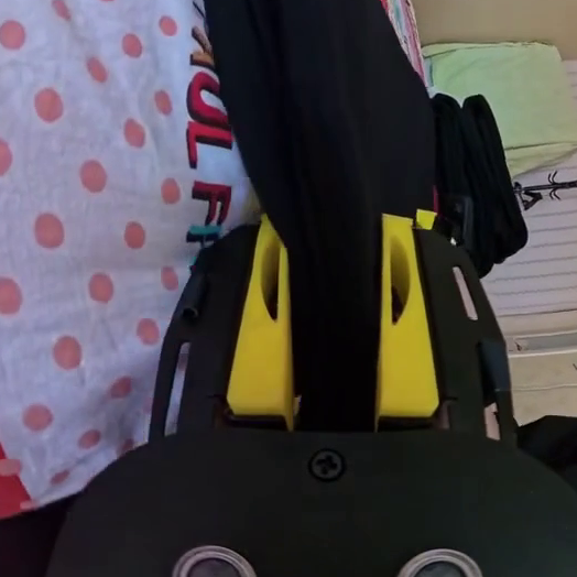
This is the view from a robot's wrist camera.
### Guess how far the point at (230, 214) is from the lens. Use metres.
around 0.130 metres

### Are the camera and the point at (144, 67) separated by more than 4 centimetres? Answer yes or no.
yes

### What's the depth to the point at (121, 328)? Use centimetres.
around 9.7 centimetres

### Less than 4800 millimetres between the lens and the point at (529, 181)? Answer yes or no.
yes

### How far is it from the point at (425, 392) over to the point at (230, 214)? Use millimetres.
around 101 millimetres

